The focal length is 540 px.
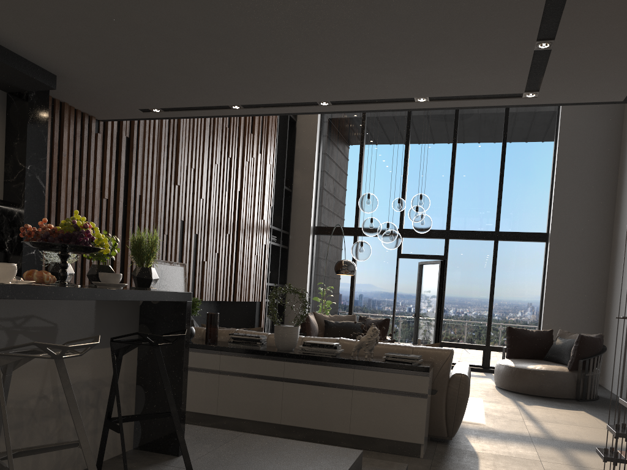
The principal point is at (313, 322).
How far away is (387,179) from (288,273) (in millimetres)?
2606

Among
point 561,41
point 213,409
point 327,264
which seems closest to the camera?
point 561,41

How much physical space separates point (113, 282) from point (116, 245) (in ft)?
2.10

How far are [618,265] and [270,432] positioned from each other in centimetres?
668

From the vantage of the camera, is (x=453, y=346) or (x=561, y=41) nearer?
(x=561, y=41)

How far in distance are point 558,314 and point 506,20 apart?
24.0ft

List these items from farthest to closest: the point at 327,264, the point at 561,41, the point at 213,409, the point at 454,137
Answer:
the point at 327,264 → the point at 454,137 → the point at 213,409 → the point at 561,41

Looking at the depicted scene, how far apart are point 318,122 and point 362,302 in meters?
3.57

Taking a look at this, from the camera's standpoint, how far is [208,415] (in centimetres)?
458

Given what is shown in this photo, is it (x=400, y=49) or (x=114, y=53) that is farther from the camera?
(x=114, y=53)

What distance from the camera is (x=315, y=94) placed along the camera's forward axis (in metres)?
3.93

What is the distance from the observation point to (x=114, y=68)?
3696 millimetres

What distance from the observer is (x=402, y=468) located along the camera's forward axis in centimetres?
340

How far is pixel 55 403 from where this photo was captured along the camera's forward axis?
2444 mm

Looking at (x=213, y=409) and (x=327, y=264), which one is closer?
(x=213, y=409)

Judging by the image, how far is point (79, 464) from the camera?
2.63 metres

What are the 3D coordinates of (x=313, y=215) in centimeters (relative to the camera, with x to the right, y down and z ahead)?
(1, -210, 1048)

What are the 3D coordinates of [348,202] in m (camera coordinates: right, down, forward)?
(0.68, -2.32, 10.41)

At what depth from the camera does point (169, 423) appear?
2.97 metres

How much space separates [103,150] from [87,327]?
3.02 m

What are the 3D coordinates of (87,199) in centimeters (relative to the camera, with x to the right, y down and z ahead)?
(-204, -111, 483)

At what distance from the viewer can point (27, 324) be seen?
2.26m

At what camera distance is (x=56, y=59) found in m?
3.59
